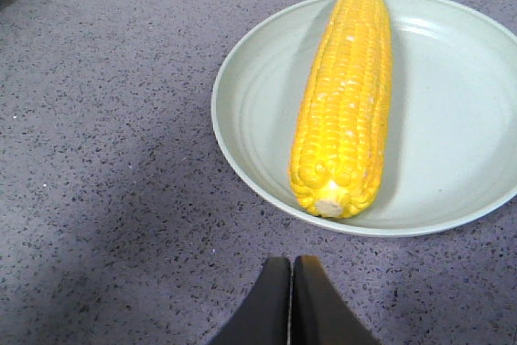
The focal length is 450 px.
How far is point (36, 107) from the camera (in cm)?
30.9
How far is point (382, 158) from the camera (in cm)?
23.3
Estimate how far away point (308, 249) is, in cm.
23.7
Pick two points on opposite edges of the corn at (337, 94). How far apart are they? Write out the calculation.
Physical size ≈ 4.6 cm
Endpoints: (305, 91), (389, 101)
Apparent size = √((389 − 305)² + (101 − 91)²) = 85 px
